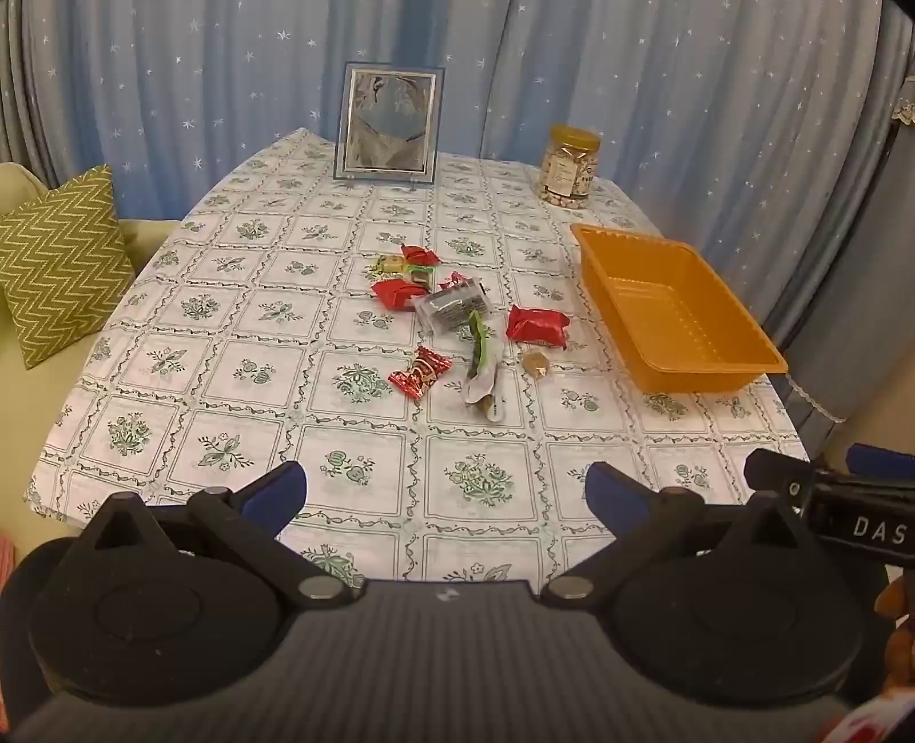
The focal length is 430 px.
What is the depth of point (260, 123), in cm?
84.3
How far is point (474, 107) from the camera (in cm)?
81.6
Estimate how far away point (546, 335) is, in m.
0.424
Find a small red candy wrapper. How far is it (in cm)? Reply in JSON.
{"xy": [427, 364], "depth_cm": 38.1}
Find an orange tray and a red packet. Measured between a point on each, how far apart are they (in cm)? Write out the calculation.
Orange tray: pixel (681, 331), depth ≈ 50.1 cm
Red packet: pixel (414, 254), depth ≈ 51.1 cm
Gap across the image ≈ 35.9 cm
Depth gap = 51.1 − 50.1 = 1.0 cm
Distance = √(gap across the image² + depth gap²) = √(35.9² + 1.0²) = 35.9 cm
